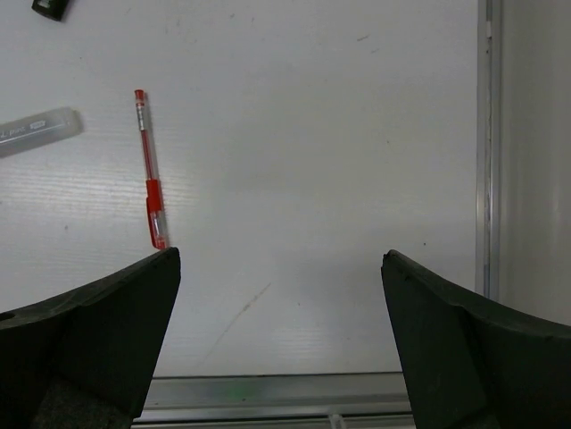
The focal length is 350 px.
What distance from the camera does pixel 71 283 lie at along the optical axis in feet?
1.039

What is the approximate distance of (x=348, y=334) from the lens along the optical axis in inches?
13.46

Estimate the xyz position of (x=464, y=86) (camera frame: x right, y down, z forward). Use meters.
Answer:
(0.176, -0.129, 0.357)

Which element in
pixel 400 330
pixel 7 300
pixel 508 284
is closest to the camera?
pixel 400 330

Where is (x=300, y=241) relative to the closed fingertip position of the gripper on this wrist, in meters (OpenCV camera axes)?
(0.012, 0.010, 0.189)

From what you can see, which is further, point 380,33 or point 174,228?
point 380,33

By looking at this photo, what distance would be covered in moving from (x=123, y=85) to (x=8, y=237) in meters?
0.172

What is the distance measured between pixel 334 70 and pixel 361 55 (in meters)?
0.032

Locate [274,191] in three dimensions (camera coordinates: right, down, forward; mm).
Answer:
(-18, -19, 337)

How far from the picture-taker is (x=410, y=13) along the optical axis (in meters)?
0.353

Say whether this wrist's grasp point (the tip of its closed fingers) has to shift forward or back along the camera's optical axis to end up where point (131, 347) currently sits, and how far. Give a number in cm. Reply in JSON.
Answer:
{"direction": "back", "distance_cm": 4.3}

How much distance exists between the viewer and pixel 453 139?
355mm

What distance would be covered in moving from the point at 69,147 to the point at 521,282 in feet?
1.524

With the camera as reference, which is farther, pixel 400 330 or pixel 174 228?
pixel 174 228

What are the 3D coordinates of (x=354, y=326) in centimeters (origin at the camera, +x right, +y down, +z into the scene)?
(6.0, 11.2, 34.2)

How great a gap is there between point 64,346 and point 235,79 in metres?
0.303

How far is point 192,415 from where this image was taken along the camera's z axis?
1.103 feet

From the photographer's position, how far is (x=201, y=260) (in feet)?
1.079

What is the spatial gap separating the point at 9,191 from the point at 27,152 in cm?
3.9

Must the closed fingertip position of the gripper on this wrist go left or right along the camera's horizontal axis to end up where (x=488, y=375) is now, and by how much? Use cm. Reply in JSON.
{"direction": "right", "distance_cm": 4.4}

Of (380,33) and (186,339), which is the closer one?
(186,339)

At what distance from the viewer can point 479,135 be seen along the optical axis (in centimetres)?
35.8

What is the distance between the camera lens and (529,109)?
0.355 metres

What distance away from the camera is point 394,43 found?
0.351 meters

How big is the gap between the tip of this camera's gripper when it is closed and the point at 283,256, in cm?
18.9

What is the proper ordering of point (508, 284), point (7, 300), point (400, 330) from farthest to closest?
1. point (508, 284)
2. point (7, 300)
3. point (400, 330)

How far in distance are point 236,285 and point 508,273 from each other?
0.917 feet
